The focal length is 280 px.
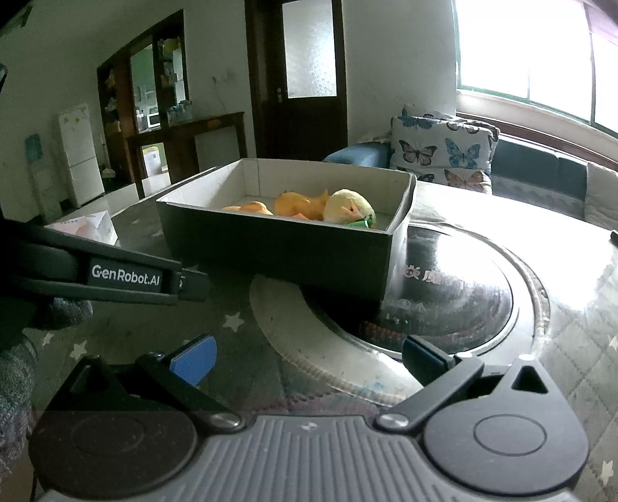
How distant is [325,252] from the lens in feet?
0.80

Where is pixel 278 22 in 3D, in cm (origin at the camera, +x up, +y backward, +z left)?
(216.6, -185.1, 25.9)

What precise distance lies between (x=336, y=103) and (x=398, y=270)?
2.09m

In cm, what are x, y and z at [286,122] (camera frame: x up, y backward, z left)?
(128.6, -233.2, 18.4)

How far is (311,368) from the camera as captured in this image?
19.5cm

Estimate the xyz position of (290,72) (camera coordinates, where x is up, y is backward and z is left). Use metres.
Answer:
(1.740, -2.156, 0.154)

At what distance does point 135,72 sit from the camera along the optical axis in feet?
9.29

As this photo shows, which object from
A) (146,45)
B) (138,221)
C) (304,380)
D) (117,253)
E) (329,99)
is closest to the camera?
(117,253)

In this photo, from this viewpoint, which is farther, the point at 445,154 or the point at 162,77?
the point at 162,77

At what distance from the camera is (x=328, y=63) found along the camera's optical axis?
198.2 cm

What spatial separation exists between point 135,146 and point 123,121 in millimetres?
2059

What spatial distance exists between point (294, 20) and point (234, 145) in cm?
133.7

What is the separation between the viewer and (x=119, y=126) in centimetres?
329.9

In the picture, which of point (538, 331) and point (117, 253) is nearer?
point (117, 253)

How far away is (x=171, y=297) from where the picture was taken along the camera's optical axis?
0.11m

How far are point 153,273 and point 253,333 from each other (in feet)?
0.44

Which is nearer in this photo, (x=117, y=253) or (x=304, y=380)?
(x=117, y=253)

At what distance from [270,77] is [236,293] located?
2.55 m

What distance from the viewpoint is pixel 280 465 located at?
0.139 feet

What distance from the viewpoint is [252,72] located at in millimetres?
2010

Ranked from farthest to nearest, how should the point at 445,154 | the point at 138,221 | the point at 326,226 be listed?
the point at 445,154 > the point at 138,221 > the point at 326,226

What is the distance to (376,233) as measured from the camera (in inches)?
8.49

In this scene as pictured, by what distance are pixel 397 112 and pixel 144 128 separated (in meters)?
3.95
